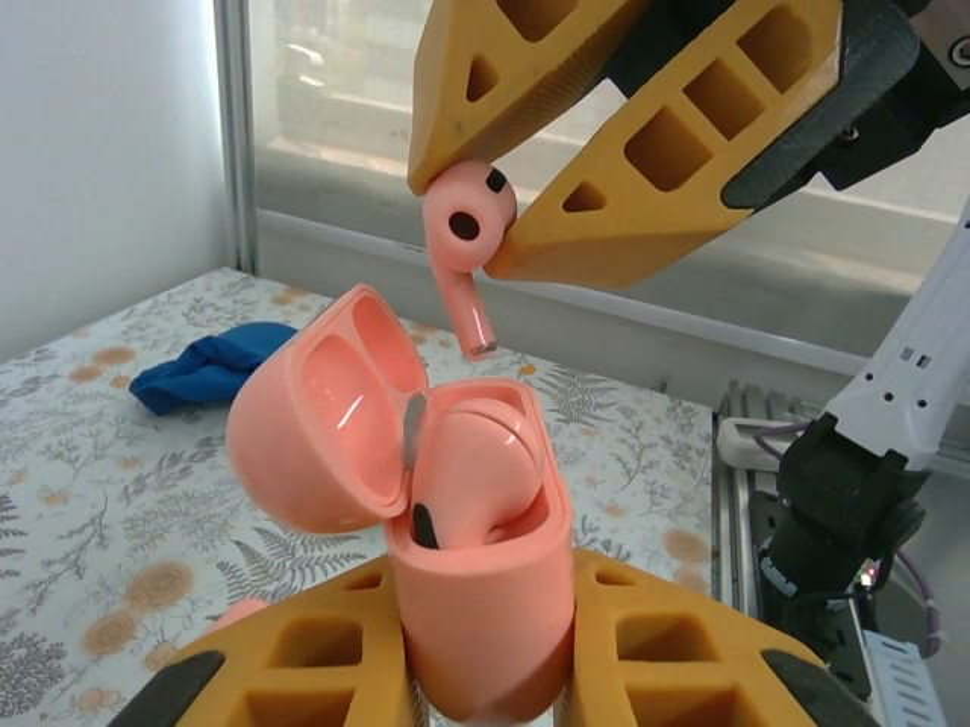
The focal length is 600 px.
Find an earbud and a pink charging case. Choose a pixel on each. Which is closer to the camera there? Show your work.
Earbud: at (463, 244), depth ≈ 8.6 cm
Pink charging case: at (482, 629), depth ≈ 6.0 cm
Comparison: 6.0 < 8.6
Closer: pink charging case
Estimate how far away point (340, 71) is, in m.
0.798
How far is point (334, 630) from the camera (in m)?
0.072
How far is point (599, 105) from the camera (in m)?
0.727
